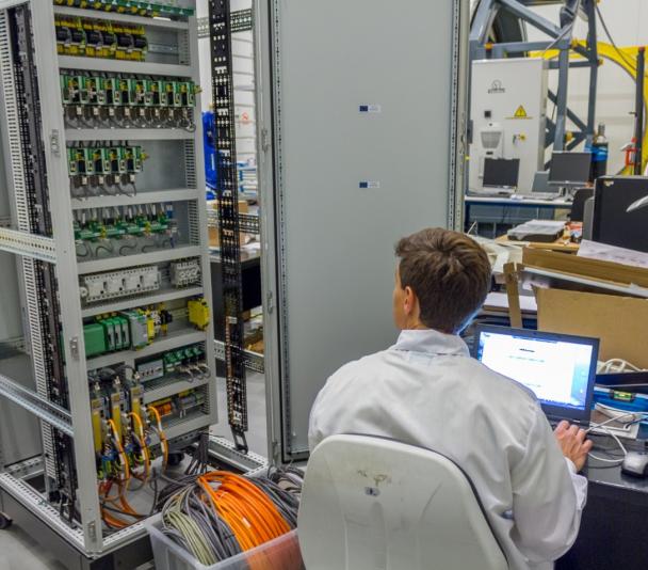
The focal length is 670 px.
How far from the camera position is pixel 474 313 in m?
1.41

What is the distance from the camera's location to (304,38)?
278 centimetres

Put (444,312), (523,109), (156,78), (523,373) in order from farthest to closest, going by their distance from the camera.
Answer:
(523,109) > (156,78) > (523,373) > (444,312)

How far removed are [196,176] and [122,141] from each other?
13.4 inches

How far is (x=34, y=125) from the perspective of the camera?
230 cm

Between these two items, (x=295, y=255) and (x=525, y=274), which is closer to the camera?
(x=525, y=274)

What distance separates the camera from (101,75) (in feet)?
8.39

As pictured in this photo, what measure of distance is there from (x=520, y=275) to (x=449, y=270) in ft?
3.67

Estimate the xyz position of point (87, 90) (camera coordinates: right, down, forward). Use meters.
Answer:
(-0.85, -0.70, 2.41)

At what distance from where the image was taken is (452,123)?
3.02 metres

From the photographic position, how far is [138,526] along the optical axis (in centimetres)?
247

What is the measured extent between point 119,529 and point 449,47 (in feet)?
7.84

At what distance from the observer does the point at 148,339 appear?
2721mm

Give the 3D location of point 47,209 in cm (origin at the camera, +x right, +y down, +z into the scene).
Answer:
(-95, -26, 231)

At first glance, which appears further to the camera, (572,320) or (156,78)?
(156,78)

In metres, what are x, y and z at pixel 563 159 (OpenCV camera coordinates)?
(2.34, -1.22, 6.57)

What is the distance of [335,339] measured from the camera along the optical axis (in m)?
3.10

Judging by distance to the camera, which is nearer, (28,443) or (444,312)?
(444,312)

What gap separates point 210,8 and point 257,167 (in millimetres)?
679

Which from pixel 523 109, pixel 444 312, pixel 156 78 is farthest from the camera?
pixel 523 109

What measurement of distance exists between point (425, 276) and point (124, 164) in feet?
5.38

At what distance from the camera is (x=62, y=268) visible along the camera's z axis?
2148 millimetres

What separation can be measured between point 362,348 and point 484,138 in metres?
4.74
